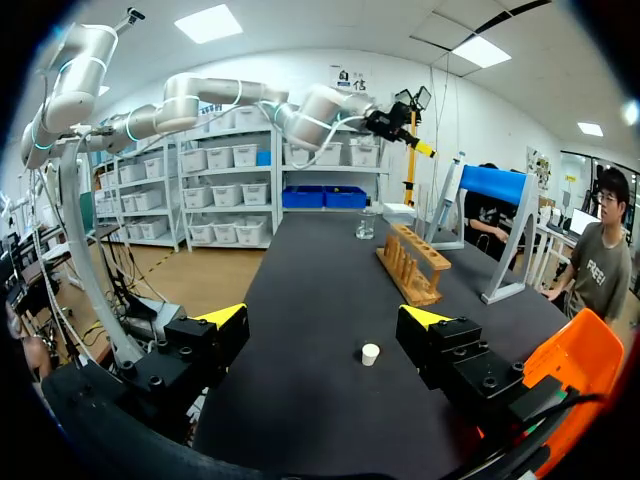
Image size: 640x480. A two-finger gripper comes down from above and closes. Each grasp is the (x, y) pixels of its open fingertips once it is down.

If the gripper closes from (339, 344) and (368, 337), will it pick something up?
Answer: No

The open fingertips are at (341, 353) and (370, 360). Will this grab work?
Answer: No

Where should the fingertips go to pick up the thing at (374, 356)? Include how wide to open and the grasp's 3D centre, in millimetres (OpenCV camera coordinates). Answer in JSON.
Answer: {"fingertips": [[352, 356], [383, 362]], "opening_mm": 42, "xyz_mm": [58, 163, 237]}

